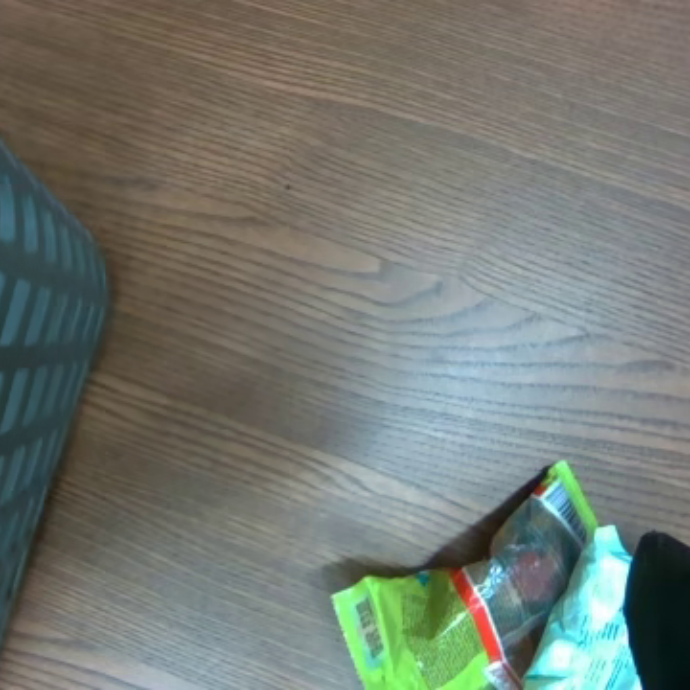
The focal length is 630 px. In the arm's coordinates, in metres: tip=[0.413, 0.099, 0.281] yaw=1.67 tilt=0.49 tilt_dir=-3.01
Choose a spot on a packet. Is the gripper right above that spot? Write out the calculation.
Packet: pixel (439, 625)
Spot straight below the gripper: (299, 420)
Gap right in the image ≈ 0.077 m
Gap up in the image ≈ -0.106 m
Image right, in the arm's axes = (cos(yaw), sin(yaw)) = (cos(1.67), sin(1.67)) = (-0.099, 0.995)
Image up, in the arm's axes = (-sin(yaw), cos(yaw)) = (-0.995, -0.099)
Move = gap right × image right + gap up × image up = 0.077 × (-0.099, 0.995) + (-0.106) × (-0.995, -0.099) = (0.098, 0.087) m
Target = tip + move = (0.413, 0.099) + (0.098, 0.087) = (0.511, 0.186) m
Length of the move = √(0.098² + 0.087²) = 0.131 m
Lined up (within 0.02 m)? 0.131 ≥ 0.02, so no
